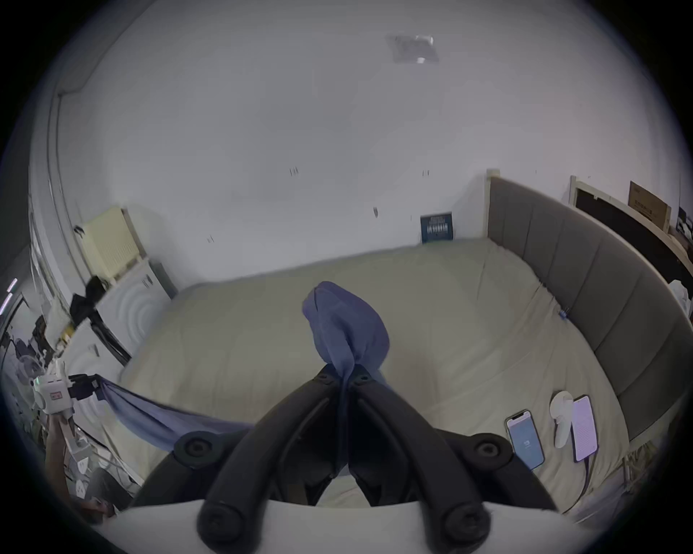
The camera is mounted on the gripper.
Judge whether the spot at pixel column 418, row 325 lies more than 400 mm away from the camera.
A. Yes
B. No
A

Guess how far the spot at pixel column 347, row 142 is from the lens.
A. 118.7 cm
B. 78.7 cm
B

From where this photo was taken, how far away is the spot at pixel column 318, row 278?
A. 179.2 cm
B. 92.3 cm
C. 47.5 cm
B

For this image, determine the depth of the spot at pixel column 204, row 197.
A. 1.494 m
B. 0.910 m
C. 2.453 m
B

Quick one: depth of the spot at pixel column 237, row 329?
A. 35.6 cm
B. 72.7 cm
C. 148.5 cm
B

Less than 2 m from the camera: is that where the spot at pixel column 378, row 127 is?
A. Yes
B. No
A

